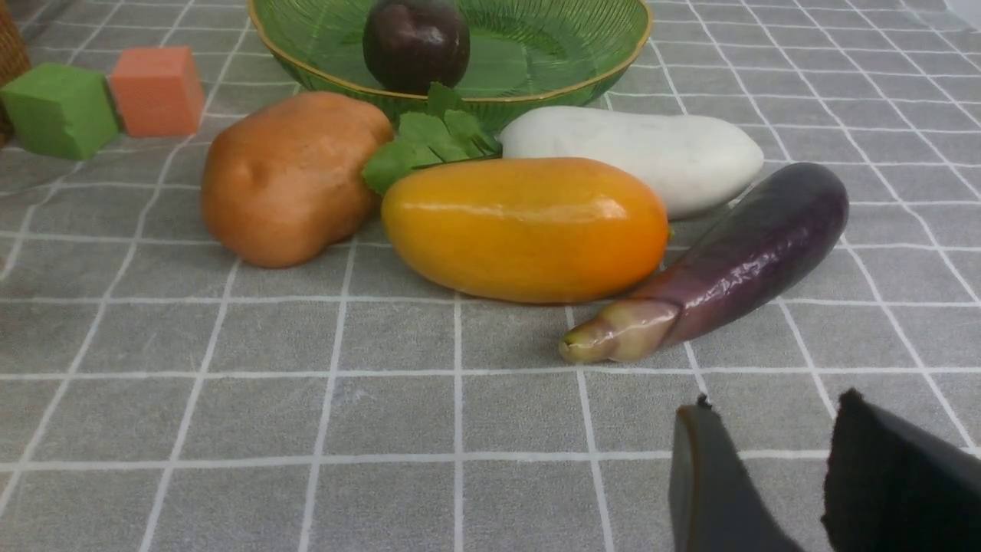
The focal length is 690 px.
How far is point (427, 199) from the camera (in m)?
0.266
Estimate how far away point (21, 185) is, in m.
0.347
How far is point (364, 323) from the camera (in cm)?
28.8
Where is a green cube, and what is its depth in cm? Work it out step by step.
Pixel: (59, 104)
Edges: (41, 63), (85, 158)
Size in the image = sqrt((85 - 41)**2 + (158 - 63)**2) = 105 px
Actual size ~ 5.5 cm
Distance = focal length * actual size / size in the image = 690 * 5.5 / 105 = 36.1 cm
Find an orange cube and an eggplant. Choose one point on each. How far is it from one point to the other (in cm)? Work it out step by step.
Orange cube: pixel (155, 81), depth ~ 36.3 cm
Eggplant: pixel (768, 242), depth ~ 28.9 cm
Offset across the image ~ 30.4 cm
Depth offset = 36.3 - 28.9 = 7.4 cm
Total distance = sqrt(offset across the image**2 + depth offset**2) = sqrt(30.4**2 + 7.4**2) = 31.3 cm
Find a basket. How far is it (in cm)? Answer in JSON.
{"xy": [15, 62], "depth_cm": 38.2}
